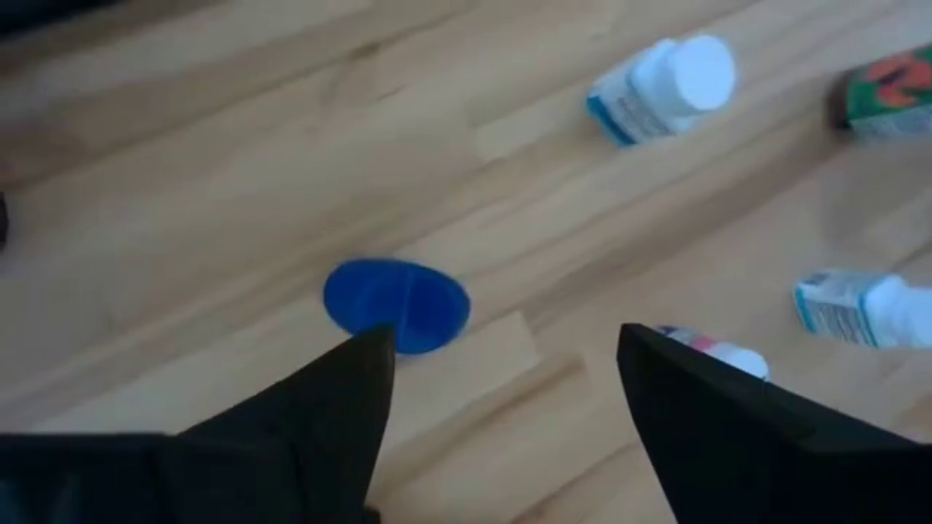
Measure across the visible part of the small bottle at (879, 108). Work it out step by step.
Real size: about 5.8 cm
Edges: (879, 60), (879, 139)
Apparent size = 139 - 60 = 79 px
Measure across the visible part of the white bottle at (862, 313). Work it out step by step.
Real size: about 5.3 cm
Edges: (860, 344), (867, 273)
Apparent size = sqrt((867 - 860)^2 + (344 - 273)^2) = 71 px
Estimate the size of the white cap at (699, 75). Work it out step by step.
Real size: about 4.3 cm
Edges: (657, 75), (736, 75)
Apparent size = 736 - 657 = 79 px
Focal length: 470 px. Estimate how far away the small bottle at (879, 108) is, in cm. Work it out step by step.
Depth = focal length * real size / apparent size = 470 * 5.8 / 79 = 34.5 cm
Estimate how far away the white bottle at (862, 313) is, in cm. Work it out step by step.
Depth = focal length * real size / apparent size = 470 * 5.3 / 71 = 35.1 cm
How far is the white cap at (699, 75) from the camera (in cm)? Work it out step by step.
Depth = focal length * real size / apparent size = 470 * 4.3 / 79 = 25.6 cm
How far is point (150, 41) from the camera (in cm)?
24.6
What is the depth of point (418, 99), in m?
0.287
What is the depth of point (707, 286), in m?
0.360
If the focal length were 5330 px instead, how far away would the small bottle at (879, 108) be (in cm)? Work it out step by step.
Depth = focal length * real size / apparent size = 5330 * 5.8 / 79 = 391.3 cm
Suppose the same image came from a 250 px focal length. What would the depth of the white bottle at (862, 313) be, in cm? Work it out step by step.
Depth = focal length * real size / apparent size = 250 * 5.3 / 71 = 18.7 cm
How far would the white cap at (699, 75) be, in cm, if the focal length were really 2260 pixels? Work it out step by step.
Depth = focal length * real size / apparent size = 2260 * 4.3 / 79 = 123.0 cm
